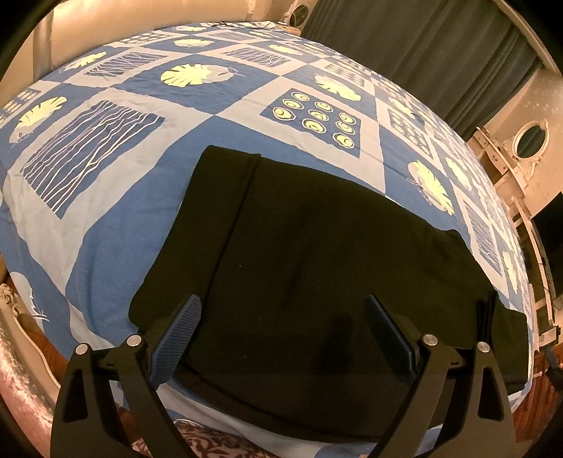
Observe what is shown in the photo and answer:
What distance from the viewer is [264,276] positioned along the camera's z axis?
0.428 ft

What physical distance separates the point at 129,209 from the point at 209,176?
70mm

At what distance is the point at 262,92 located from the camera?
294 mm

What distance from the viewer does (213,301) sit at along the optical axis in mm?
116

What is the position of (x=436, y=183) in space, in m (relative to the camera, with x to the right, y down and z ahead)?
(0.311, -0.107, 0.342)

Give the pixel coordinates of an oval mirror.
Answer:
(531, 141)

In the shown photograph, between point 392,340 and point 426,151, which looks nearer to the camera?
point 392,340

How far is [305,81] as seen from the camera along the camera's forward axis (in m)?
0.385

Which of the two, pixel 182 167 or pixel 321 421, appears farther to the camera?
pixel 182 167

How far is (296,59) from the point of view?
0.503m

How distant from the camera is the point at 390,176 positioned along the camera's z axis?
0.271m

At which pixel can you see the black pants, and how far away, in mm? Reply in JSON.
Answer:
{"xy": [317, 254], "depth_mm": 144}

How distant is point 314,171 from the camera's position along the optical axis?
0.167 meters

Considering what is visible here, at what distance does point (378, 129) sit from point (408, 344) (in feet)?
1.364

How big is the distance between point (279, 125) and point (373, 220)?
0.562 ft

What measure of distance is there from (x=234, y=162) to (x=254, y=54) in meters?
0.517

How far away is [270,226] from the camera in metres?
0.142

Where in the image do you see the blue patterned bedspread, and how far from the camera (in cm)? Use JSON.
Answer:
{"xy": [106, 218], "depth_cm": 12.4}

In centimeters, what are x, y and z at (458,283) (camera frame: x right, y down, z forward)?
(19.8, 5.2, 17.8)

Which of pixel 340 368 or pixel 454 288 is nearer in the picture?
pixel 340 368
